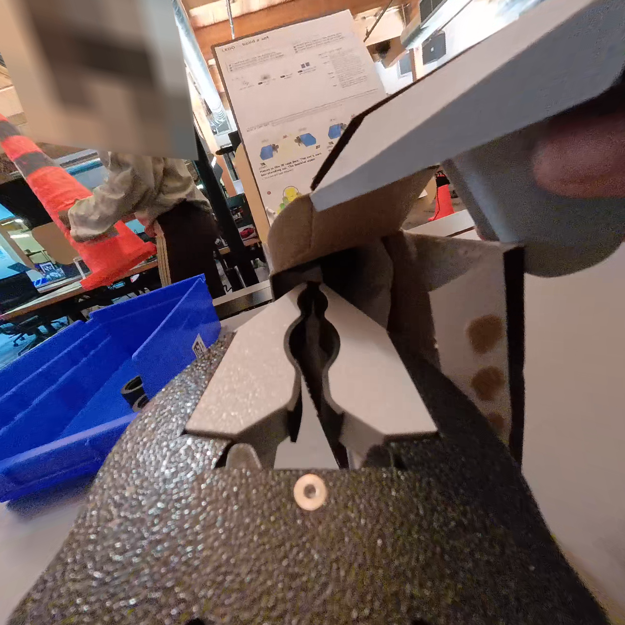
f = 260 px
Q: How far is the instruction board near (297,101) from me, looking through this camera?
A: Approximately 49.4 centimeters
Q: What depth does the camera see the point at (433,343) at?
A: Approximately 9.2 centimeters
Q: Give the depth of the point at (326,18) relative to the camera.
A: Approximately 52.5 centimeters
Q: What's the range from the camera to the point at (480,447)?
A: Approximately 6.2 centimeters
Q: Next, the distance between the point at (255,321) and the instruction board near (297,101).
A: Approximately 56.0 centimeters
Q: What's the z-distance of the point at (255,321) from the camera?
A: Approximately 10.3 centimeters
